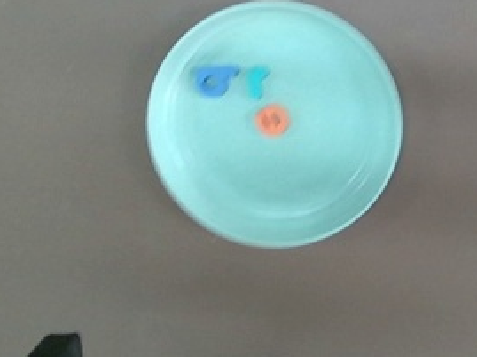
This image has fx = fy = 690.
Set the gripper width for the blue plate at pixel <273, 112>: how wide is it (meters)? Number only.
0.199
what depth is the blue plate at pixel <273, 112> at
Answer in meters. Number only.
0.557
